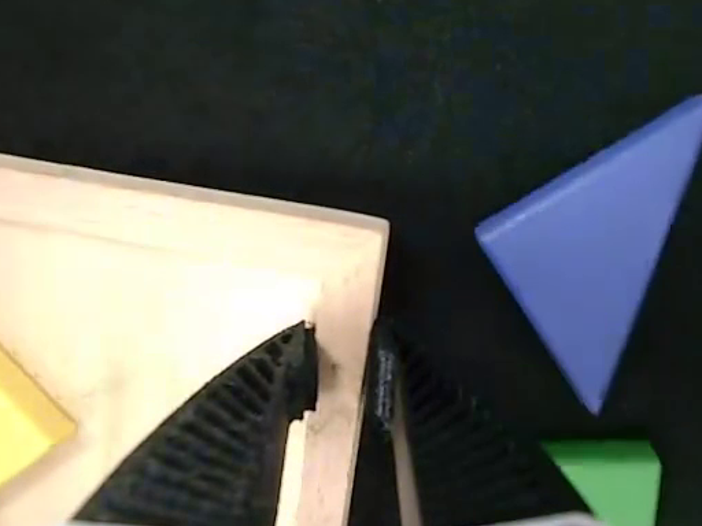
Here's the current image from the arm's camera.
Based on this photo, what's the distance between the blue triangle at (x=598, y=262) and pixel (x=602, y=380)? around 1.0 inches
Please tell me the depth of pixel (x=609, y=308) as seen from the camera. around 4.8 inches
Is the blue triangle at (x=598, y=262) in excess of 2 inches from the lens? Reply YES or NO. YES
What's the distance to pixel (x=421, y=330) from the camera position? around 5.3 inches
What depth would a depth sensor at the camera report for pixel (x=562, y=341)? around 4.9 inches
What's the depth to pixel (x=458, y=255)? around 5.1 inches
